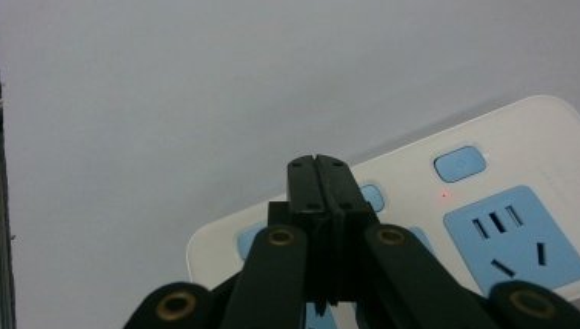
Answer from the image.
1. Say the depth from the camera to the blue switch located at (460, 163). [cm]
13.9 centimetres
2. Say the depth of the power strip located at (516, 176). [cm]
13.3 centimetres
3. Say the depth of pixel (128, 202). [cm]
19.3 centimetres
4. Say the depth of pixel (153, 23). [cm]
24.8 centimetres
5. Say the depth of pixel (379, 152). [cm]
17.7 centimetres
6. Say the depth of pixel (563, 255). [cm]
12.0 centimetres
